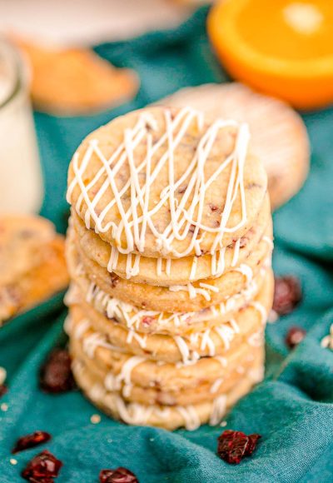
what is distance between the shortbread cookie at 173,293 and the scattered dried cranberry at 236,445
Measure in mm. Just the number. 51
distance camera the stack of cookies
Measure in mm. Just the number. 273
Which has the larger distance to the camera, the shortbread cookie at 173,293 or the blurred cookie in background at 263,127? blurred cookie in background
What distance is there between the blurred cookie in background at 263,127 and the top cookie at 167,183? Measure in mm. Just the number. 136
Work out how far the scattered dried cranberry at 236,445 is from the camera's viewpoint. Measure in mm. Just the number. 291
What is the distance between the camera and the surface at 233,104? Measure in mm. Just the number. 420
Need depth of the surface at 296,41 from the camera. Measure in mm. Just the number. 430
